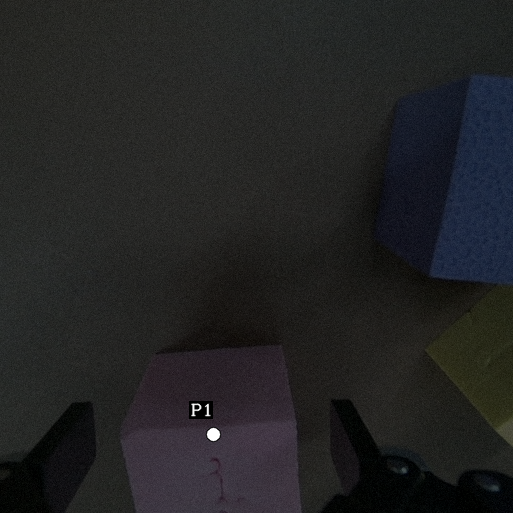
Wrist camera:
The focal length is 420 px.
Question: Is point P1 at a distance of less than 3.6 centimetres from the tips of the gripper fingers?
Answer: yes

